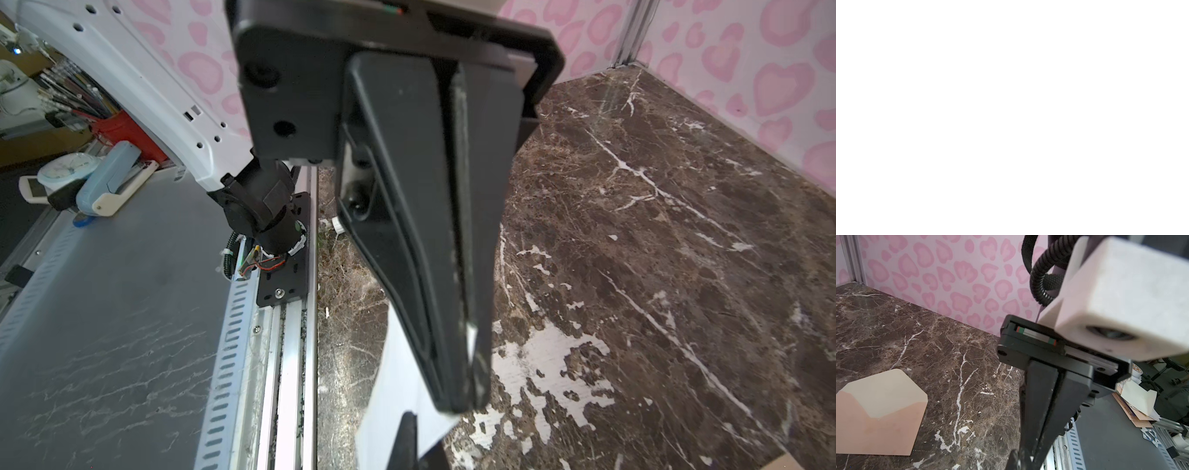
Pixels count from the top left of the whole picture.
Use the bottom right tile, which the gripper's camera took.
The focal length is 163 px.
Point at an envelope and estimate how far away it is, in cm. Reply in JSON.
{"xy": [867, 421], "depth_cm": 30.9}
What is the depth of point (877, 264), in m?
0.601
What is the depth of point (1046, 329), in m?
0.119
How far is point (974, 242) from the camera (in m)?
0.554
